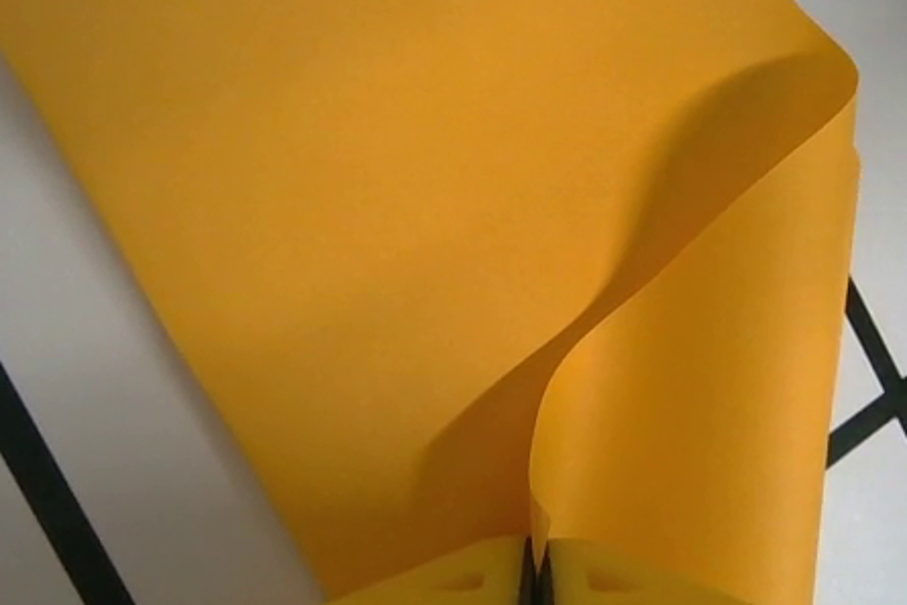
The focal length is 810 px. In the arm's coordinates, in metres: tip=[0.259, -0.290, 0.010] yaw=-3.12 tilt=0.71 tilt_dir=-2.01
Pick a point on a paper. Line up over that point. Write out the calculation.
Paper: at (390, 94)
Spot straight below the gripper: (530, 571)
Error right in the picture ≈ -0.019 m
Error up in the picture ≈ 0.056 m
Picture right, in the arm's axes = (cos(yaw), sin(yaw)) = (cos(-3.12), sin(-3.12)) = (-1.000, -0.022)
Picture up, in the arm's axes = (-sin(yaw), cos(yaw)) = (0.022, -1.000)
Move = error right × picture right + error up × picture up = -0.019 × (-1.000, -0.022) + 0.056 × (0.022, -1.000) = (0.020, -0.056) m
Target = tip + move = (0.259, -0.290) + (0.020, -0.056) = (0.279, -0.346) m
Length of the move = √(0.020² + (-0.056)²) = 0.059 m
Lined up to begin with (within 0.02 m)? 0.059 ≥ 0.02, so no
